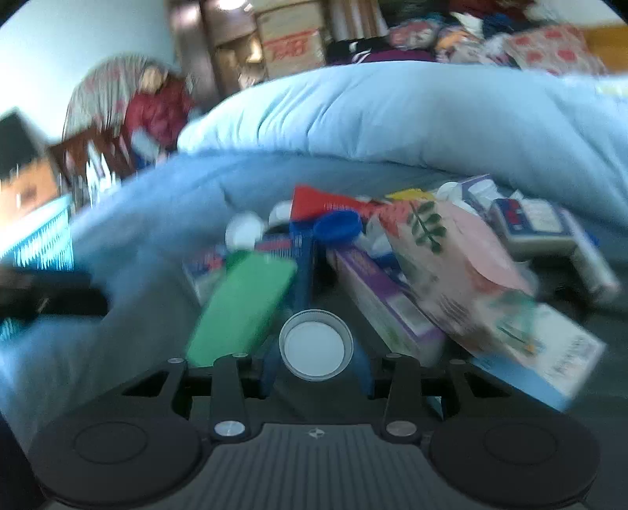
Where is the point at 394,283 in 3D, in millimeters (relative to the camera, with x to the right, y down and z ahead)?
(42, 6, 156)

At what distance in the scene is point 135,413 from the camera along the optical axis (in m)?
0.05

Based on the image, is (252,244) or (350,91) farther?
(350,91)

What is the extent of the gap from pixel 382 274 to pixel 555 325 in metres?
0.12

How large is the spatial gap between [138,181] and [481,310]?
1089 millimetres

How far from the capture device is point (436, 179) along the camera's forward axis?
0.41 metres

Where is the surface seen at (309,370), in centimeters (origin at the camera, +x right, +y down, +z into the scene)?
(-0.3, 4.1, 11.8)

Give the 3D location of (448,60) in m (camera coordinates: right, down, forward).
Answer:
(0.715, -1.158, 1.162)

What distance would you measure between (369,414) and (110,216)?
728mm

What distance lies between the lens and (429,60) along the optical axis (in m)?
1.21

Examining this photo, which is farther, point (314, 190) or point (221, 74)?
point (221, 74)

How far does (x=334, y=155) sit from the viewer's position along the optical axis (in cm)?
57.5

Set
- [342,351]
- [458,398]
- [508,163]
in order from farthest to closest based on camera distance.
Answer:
1. [508,163]
2. [342,351]
3. [458,398]

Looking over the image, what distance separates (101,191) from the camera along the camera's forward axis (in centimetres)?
137.0

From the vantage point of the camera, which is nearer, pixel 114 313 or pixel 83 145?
pixel 114 313

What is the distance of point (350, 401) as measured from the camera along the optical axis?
0.471 ft

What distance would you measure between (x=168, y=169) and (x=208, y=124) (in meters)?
0.24

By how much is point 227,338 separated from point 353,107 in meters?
0.51

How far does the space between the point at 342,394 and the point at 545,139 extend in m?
0.41

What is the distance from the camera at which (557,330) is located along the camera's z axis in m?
0.13

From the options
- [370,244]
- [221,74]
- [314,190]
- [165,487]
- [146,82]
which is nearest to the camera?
[165,487]

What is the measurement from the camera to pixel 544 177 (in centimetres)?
30.3

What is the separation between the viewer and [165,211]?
479 mm
